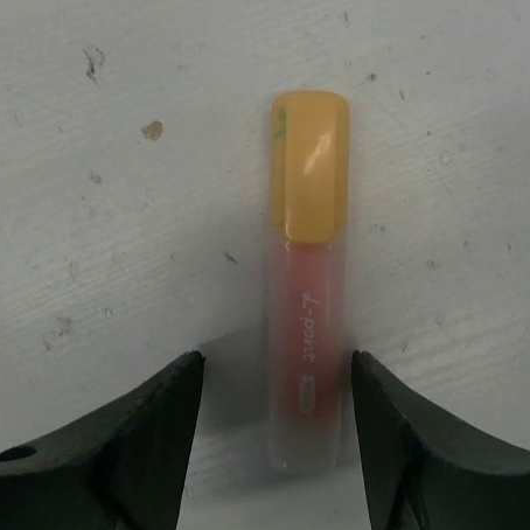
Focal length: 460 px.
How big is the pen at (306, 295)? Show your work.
Actual span: about 12.0 cm
Endpoints: (303, 472), (311, 92)
Span in pixels = sqrt((311 - 303)^2 + (472 - 92)^2) = 380 px
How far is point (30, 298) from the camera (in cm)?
14.8
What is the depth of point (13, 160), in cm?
14.3
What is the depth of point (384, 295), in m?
0.151
